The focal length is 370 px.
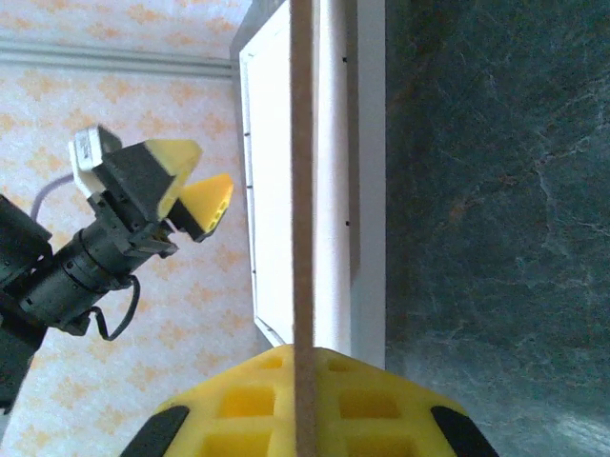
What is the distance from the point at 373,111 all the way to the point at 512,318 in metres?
0.189

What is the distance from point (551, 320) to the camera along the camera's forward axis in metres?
0.190

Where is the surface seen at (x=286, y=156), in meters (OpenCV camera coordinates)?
(-0.028, -0.086, 0.467)

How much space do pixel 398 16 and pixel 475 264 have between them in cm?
18.6

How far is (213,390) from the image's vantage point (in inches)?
2.73

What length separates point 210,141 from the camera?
31.16 inches

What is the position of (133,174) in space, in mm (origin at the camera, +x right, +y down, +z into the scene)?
(-129, -37, 274)

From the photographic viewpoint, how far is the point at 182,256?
76.9 centimetres

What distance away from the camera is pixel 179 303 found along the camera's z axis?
76.7 cm

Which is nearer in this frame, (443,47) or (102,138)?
(443,47)

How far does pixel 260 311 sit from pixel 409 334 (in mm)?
374

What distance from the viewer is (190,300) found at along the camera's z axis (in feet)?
2.543

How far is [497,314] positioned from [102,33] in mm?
733

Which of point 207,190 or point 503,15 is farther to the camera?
point 207,190

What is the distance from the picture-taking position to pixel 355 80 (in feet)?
1.012

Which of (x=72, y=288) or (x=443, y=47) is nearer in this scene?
(x=443, y=47)

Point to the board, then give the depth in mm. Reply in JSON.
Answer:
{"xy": [302, 190], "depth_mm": 55}

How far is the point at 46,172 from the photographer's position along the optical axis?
0.675m
